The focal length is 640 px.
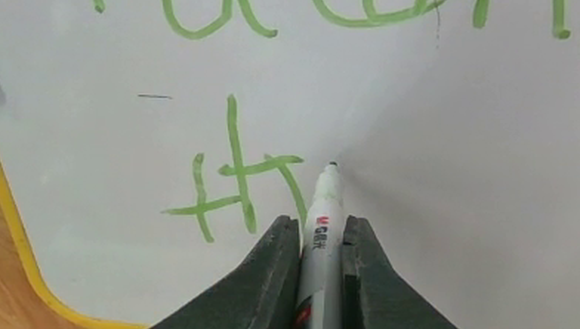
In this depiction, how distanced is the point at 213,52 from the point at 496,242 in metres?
0.105

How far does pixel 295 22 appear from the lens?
0.177 metres

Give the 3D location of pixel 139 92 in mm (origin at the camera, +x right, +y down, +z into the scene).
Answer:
(-46, -22, 203)

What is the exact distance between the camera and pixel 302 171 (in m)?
0.202

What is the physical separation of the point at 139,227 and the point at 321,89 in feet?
0.294

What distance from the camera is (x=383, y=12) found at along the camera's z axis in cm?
16.9

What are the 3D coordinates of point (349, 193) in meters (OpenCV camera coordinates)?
(0.019, 0.009, 0.201)

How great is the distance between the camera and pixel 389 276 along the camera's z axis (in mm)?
106

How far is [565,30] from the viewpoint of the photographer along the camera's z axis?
0.158 metres

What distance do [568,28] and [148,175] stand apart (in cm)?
14.0

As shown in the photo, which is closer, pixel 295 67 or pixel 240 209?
pixel 295 67

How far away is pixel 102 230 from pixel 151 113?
5.7cm

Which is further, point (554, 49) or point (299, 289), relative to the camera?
point (554, 49)

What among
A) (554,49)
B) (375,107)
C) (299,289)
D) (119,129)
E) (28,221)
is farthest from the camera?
(28,221)

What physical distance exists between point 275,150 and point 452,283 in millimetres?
73

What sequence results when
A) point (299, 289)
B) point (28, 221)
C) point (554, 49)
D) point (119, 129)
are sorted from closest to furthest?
point (299, 289)
point (554, 49)
point (119, 129)
point (28, 221)

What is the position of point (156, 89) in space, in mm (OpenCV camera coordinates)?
(-41, -23, 201)

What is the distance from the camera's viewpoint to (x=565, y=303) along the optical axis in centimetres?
20.1

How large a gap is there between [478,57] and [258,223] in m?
0.093

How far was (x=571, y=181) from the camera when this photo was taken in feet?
0.587

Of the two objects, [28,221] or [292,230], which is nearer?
[292,230]

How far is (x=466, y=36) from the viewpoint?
0.166m

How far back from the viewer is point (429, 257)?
206 millimetres
